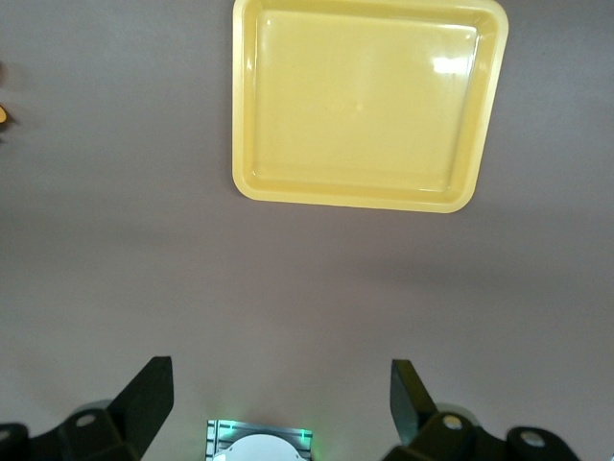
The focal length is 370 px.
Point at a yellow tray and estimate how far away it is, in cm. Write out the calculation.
Pixel: (350, 196)
Opposite edges: (232, 106), (492, 106)
Size in the image = 492 - 232 = 260 px
Real size: about 33.5 cm
Distance = focal length * real size / size in the image = 370 * 33.5 / 260 = 47.7 cm
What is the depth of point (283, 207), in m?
0.548
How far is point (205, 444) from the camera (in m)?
0.703
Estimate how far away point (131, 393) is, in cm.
12.1
